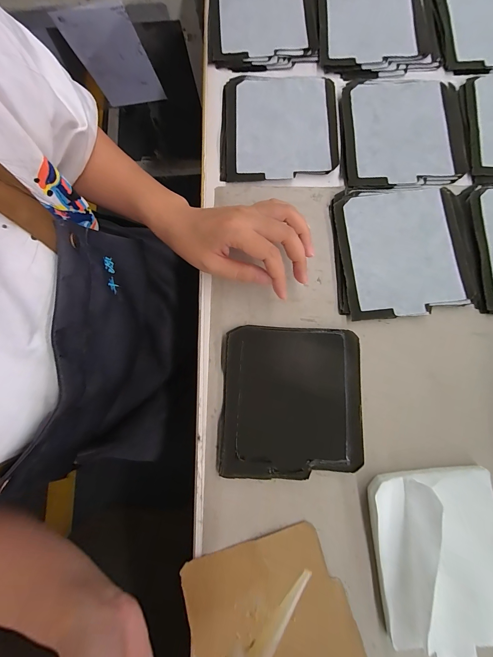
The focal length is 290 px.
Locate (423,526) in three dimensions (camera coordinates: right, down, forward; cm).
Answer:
(14.8, 16.2, 25.1)

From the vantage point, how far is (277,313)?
0.991 ft

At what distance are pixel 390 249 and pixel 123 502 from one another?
68.3 cm

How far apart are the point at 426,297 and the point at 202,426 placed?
0.259 metres

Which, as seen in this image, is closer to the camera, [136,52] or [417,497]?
[417,497]

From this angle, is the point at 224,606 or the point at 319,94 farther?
the point at 319,94

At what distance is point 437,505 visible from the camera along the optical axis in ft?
0.800

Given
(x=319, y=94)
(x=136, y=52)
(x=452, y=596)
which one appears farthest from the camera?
(x=136, y=52)

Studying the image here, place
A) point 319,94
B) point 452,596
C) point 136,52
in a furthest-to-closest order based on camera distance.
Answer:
point 136,52
point 319,94
point 452,596

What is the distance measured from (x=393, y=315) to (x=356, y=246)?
83 mm

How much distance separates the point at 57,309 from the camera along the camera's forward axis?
236 mm

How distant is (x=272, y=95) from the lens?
31.8 centimetres

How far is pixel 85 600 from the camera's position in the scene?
0.831ft

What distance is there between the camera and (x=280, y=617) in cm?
20.8

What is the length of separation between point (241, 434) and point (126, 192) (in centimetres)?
27.4

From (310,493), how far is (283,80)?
1.493 ft

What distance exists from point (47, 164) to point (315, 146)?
268 millimetres

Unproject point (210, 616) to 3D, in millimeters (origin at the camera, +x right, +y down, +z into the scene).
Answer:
(-29, 240, 270)

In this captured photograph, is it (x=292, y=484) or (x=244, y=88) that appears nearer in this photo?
(x=292, y=484)

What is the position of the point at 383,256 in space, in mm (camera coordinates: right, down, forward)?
(146, -78, 293)

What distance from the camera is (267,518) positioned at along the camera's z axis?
28.1 cm

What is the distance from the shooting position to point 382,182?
303 mm

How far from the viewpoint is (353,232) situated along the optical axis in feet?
0.987
